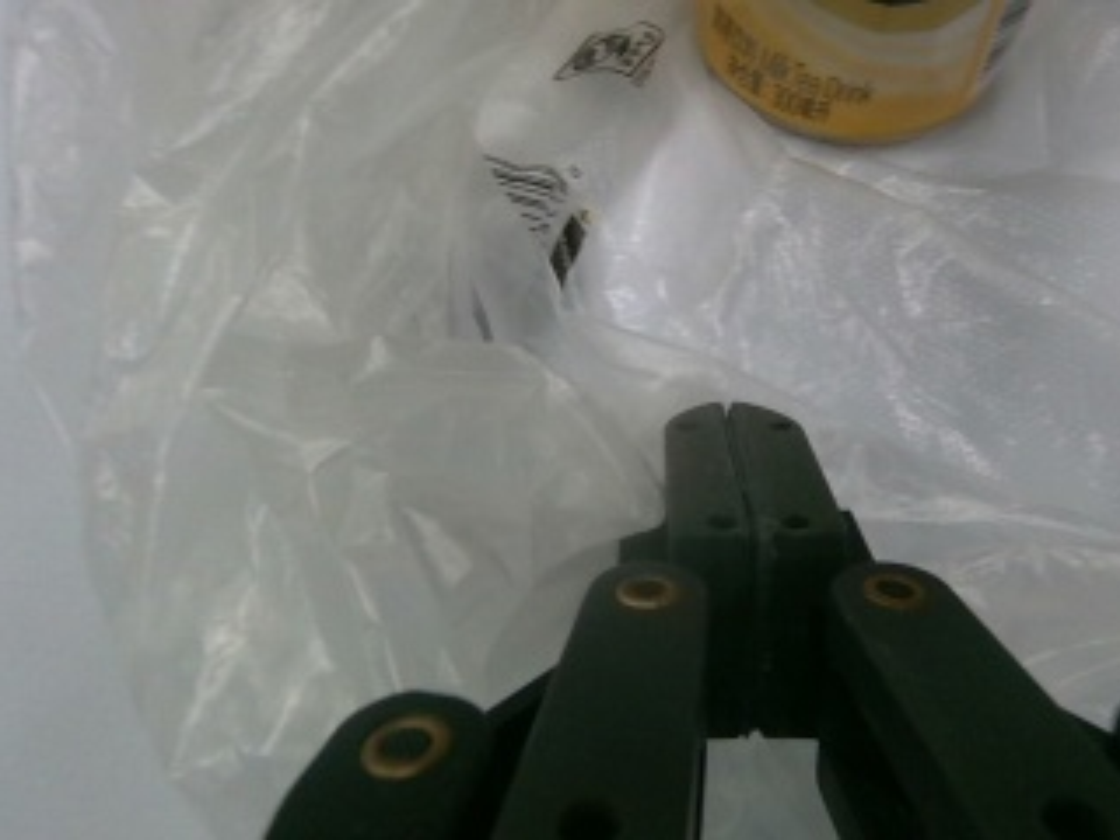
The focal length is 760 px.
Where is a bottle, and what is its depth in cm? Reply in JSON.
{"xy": [859, 71], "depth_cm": 12.5}
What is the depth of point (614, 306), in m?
0.152
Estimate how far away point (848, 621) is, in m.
0.069
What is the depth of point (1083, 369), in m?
0.135
